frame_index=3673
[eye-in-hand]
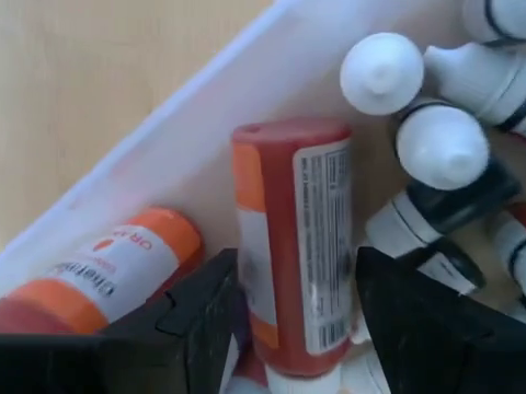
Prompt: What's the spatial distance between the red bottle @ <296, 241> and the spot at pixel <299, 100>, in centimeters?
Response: 5.0 cm

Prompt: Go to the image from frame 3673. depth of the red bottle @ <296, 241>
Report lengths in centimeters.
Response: 9.7 cm

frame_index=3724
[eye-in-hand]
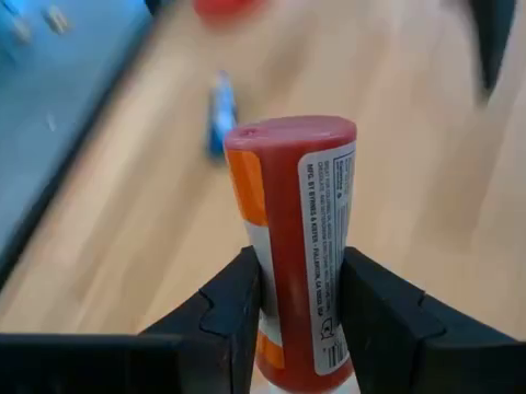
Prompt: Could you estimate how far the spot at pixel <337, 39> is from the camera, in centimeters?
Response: 43.8 cm

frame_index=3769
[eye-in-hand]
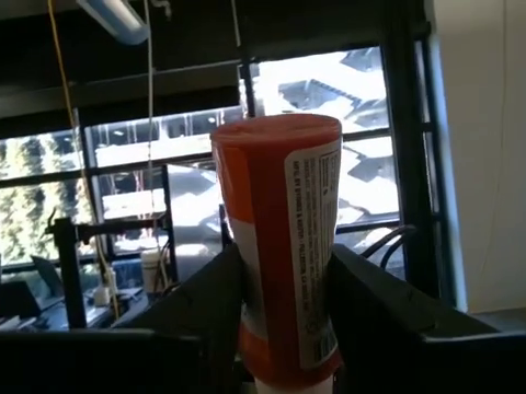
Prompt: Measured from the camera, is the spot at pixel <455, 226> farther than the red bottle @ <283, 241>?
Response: Yes

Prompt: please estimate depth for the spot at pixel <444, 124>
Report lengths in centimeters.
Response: 256.5 cm

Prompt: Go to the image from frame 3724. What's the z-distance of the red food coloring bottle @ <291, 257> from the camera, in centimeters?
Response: 8.6 cm

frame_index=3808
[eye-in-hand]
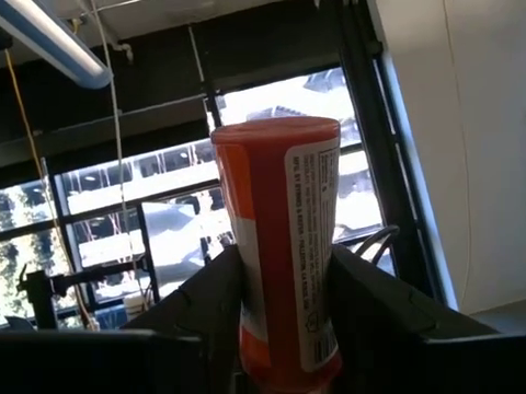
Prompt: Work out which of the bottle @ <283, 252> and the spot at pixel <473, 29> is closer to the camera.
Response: The bottle @ <283, 252>

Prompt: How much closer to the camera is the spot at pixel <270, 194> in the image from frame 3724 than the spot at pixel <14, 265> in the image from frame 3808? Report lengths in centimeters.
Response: 290.4 cm

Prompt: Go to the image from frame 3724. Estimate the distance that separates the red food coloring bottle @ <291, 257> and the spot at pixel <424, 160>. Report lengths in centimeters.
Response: 31.0 cm

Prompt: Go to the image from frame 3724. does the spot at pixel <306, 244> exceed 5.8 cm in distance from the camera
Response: Yes

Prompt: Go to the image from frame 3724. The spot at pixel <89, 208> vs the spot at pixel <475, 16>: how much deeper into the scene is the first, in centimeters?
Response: 24.6 cm

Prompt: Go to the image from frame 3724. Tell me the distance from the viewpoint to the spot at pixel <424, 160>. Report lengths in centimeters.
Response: 35.2 cm

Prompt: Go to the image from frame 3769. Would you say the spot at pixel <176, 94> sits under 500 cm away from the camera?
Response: Yes

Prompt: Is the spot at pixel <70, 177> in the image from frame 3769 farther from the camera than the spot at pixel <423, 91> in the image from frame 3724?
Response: Yes

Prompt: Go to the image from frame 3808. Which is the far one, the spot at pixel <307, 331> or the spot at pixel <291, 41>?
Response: The spot at pixel <291, 41>

